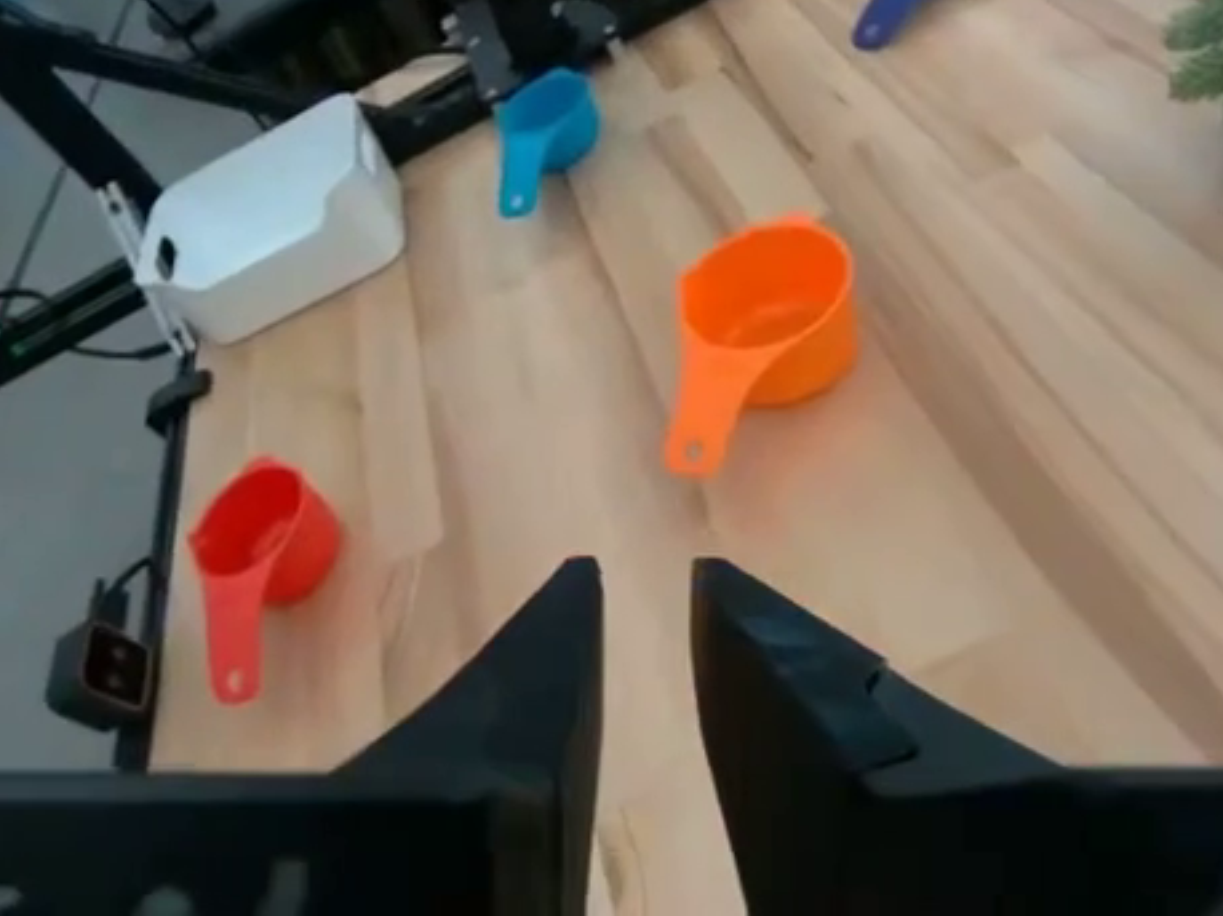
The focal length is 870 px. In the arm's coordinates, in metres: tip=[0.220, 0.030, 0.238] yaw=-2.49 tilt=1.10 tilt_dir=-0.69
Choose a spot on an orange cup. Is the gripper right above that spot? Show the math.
Orange cup: pixel (767, 289)
Where the gripper would land: below the image
Gap right in the image ≈ 0.003 m
Gap up in the image ≈ 0.297 m
Image right, in the arm's axes = (cos(yaw), sin(yaw)) = (cos(-2.49), sin(-2.49)) = (-0.795, -0.606)
Image up, in the arm's axes = (-sin(yaw), cos(yaw)) = (0.606, -0.795)
Move = gap right × image right + gap up × image up = 0.003 × (-0.795, -0.606) + 0.297 × (0.606, -0.795) = (0.178, -0.238) m
Goal = tip + move = (0.220, 0.030) + (0.178, -0.238) = (0.398, -0.208) m
Length of the move = √(0.178² + (-0.238)²) = 0.297 m
Lined up (within 0.02 m)? 0.297 ≥ 0.02, so no
